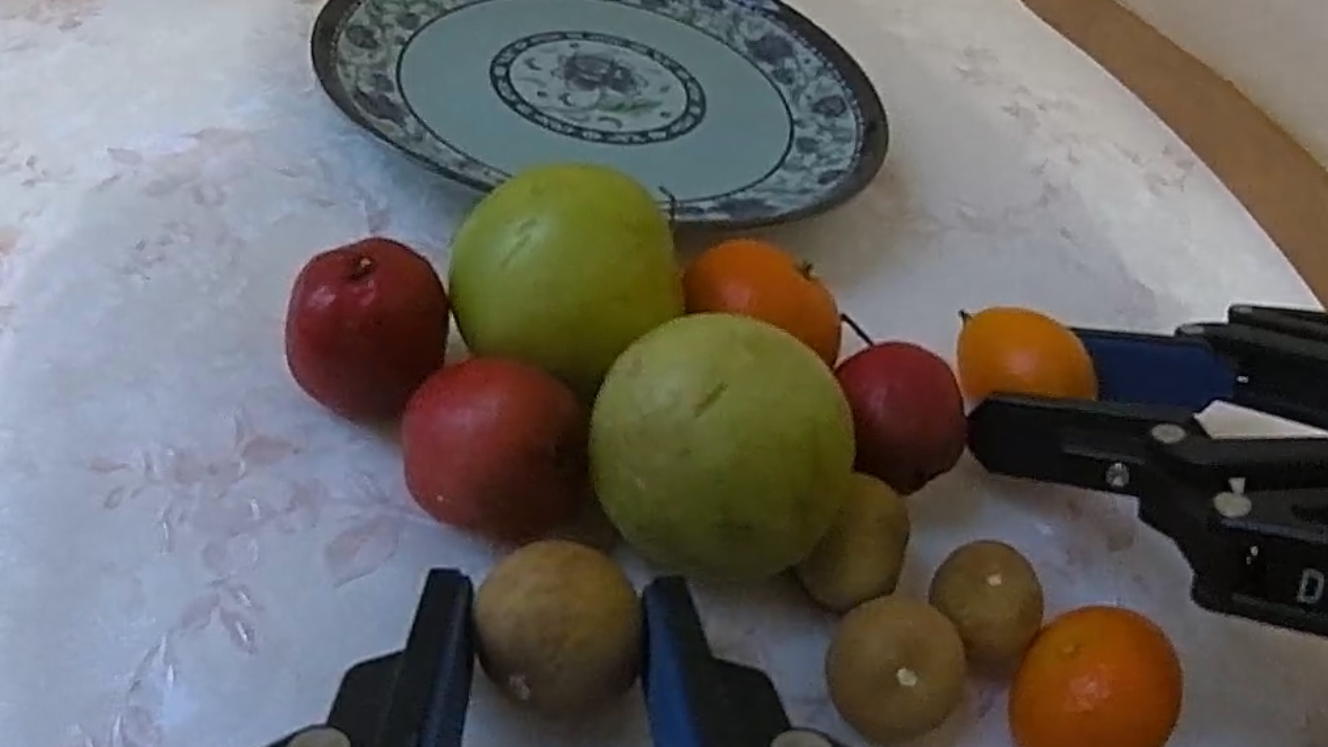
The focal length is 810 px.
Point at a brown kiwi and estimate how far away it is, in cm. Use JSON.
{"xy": [985, 586], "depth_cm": 13.2}
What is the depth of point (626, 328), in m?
0.143
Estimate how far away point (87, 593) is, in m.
0.127
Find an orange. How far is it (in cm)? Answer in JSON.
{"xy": [1102, 687], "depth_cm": 11.2}
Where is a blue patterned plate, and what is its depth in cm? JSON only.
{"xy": [504, 54], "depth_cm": 24.2}
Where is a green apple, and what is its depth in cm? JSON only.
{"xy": [723, 438], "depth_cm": 11.9}
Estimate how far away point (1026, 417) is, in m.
0.152
